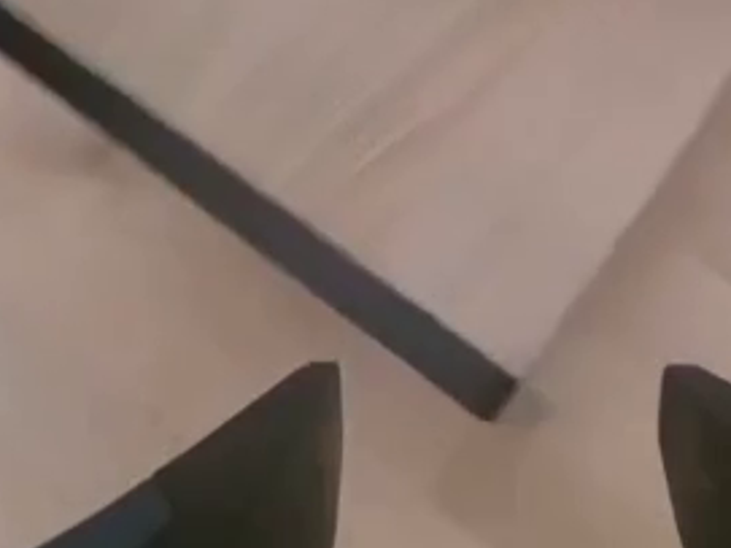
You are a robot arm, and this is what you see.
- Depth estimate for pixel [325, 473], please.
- That's 3.5 inches.
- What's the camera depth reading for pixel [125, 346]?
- Approximately 15.6 inches.
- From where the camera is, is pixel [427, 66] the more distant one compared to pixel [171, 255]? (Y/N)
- N
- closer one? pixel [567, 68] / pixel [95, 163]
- I'd say pixel [567, 68].
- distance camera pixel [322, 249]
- Depth: 7.5 inches.
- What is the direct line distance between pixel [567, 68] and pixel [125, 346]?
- About 10.0 inches.
